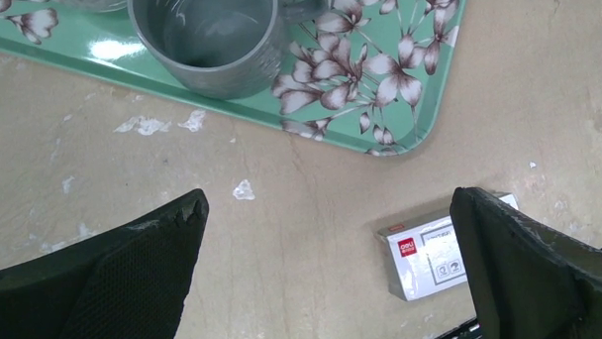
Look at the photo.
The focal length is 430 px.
Q: Is the small box @ (426,269)'s pixel x-coordinate less than half the image width?
(A) no (B) yes
A: (A)
Q: As the camera sees it, are both 'the gripper isn't right of the mug @ (213,9)' and 'the mug @ (213,9) isn't left of the gripper' true?
(A) yes (B) no
A: (B)
Q: If you cut the photo in half but wanted to keep the small box @ (426,269), which half would you keep, left or right?
(A) left (B) right
A: (B)
